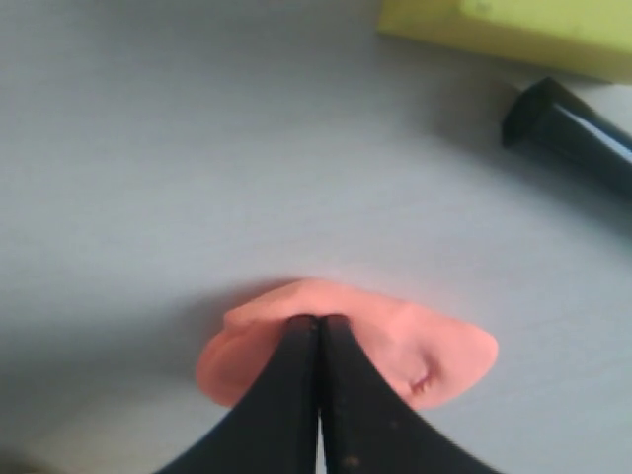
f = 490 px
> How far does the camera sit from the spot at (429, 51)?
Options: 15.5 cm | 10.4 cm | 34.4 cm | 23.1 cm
10.4 cm
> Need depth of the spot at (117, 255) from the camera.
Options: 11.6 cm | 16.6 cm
11.6 cm
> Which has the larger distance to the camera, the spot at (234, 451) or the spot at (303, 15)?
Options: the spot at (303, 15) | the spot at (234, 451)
the spot at (303, 15)
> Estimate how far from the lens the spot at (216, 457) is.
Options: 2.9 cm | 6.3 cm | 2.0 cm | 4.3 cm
6.3 cm
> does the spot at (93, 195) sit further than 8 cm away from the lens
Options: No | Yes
Yes
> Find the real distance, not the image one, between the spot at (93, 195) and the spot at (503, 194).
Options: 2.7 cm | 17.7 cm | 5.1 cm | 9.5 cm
9.5 cm
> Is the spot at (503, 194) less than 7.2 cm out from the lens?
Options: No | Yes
No
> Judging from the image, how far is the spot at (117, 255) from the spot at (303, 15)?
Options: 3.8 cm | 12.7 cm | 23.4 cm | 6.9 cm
6.9 cm
